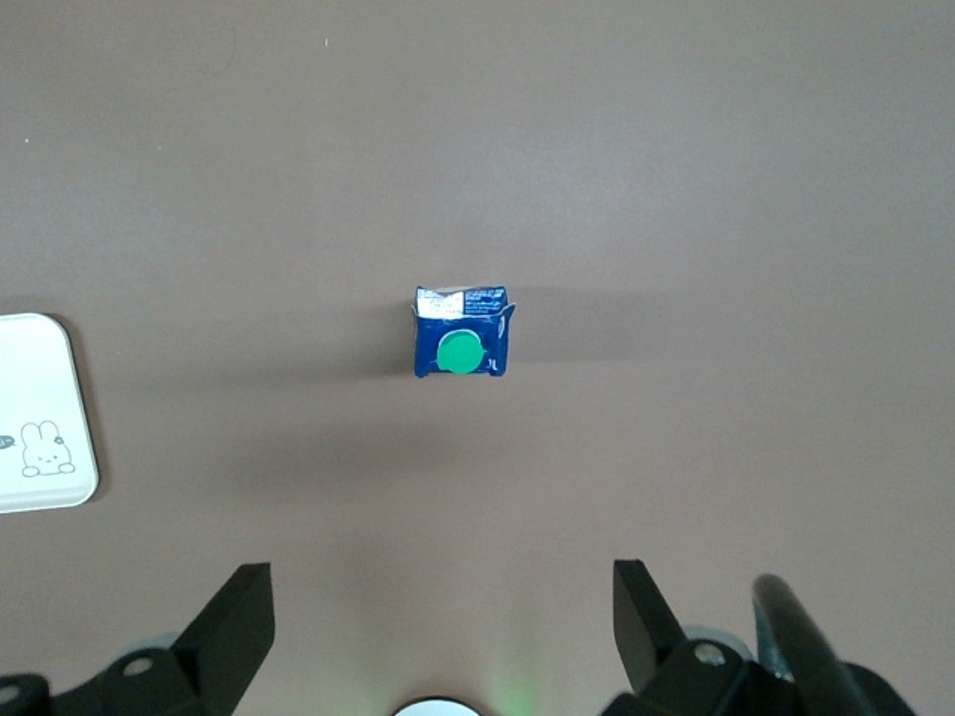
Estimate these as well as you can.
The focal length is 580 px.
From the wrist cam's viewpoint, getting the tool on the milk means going up.
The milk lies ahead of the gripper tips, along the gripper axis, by 26 cm.
